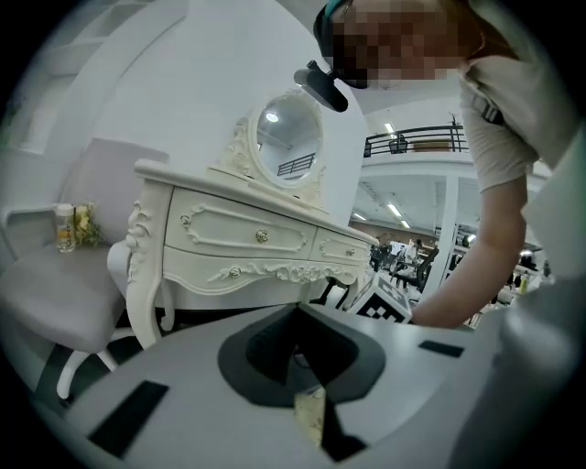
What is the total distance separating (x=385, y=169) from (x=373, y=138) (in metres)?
1.188

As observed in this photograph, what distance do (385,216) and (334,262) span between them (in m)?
5.628

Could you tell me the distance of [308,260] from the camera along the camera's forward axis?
462 mm

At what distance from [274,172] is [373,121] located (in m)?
5.020

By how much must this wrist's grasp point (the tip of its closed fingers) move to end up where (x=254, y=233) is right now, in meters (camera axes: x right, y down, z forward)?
(-0.095, -0.056, 0.198)

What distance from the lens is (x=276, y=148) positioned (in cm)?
73.2

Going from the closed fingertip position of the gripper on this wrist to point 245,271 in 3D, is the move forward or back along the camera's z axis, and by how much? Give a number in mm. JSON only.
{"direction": "forward", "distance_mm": 206}

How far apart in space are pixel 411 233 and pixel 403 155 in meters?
4.187

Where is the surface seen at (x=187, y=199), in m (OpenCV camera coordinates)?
(-0.199, -0.067, 0.221)

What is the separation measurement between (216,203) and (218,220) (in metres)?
0.033

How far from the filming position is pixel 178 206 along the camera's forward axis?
219mm

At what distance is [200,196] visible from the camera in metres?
0.229

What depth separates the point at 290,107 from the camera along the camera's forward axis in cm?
69.8

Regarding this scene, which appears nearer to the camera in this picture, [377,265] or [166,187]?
[166,187]

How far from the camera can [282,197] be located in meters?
0.665

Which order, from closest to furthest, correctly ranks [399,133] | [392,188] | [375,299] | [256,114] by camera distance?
[375,299] < [256,114] < [399,133] < [392,188]

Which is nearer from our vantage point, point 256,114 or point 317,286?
point 256,114

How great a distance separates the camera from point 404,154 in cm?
212.2

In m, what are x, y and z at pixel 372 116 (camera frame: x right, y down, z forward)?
(2.512, -3.705, 3.206)

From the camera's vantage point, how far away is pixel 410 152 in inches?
79.24

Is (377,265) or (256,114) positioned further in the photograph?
(377,265)

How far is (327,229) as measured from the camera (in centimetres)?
47.2

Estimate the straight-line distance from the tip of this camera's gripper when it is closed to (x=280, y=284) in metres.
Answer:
0.894

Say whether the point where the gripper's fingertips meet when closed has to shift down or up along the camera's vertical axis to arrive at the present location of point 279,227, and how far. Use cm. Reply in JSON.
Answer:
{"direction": "up", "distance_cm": 7.1}

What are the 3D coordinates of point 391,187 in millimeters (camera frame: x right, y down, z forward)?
(2661, -1266, 3151)

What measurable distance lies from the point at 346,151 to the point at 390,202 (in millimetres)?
4215

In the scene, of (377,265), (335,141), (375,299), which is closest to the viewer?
(375,299)
